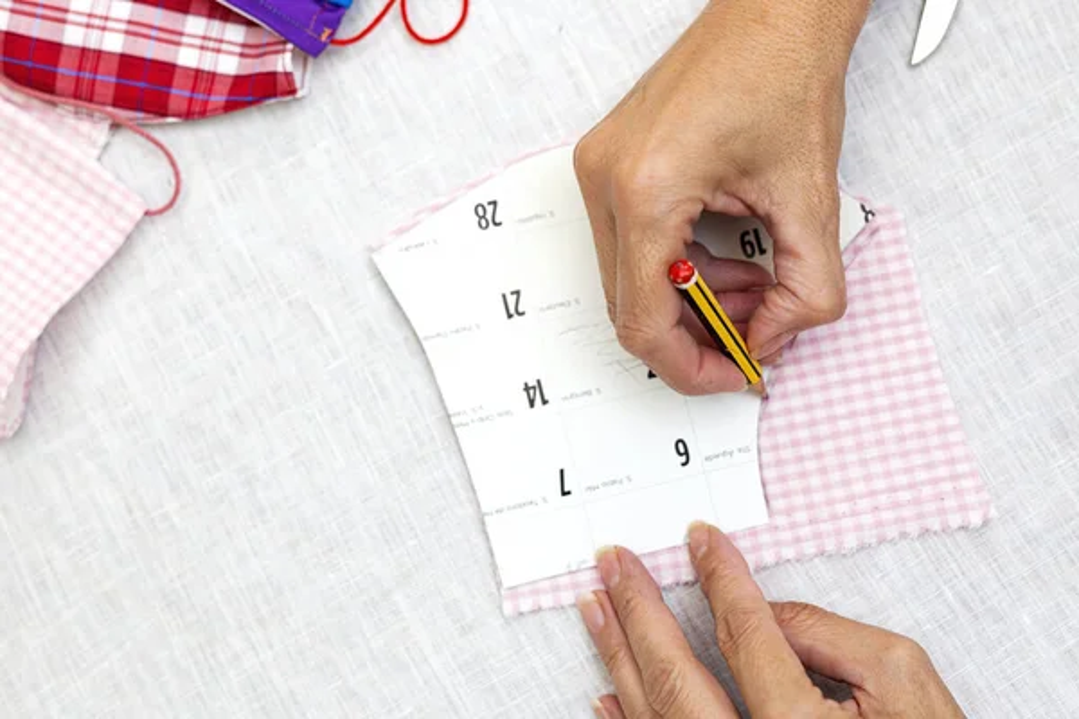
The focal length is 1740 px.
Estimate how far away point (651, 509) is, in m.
0.552
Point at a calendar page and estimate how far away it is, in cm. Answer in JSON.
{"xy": [569, 378], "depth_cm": 55.6}
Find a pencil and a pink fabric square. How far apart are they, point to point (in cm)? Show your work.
Pencil: at (716, 322), depth ≈ 51.2 cm
Pink fabric square: at (844, 434), depth ≈ 55.1 cm
Difference across the image ≈ 5.6 cm
Depth difference = 55.1 - 51.2 = 3.9 cm
Straight-line distance = √(difference across the image² + depth difference²) = √(5.6² + 3.9²) = 6.8 cm
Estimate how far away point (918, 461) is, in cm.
55.0
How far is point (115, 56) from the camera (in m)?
0.569
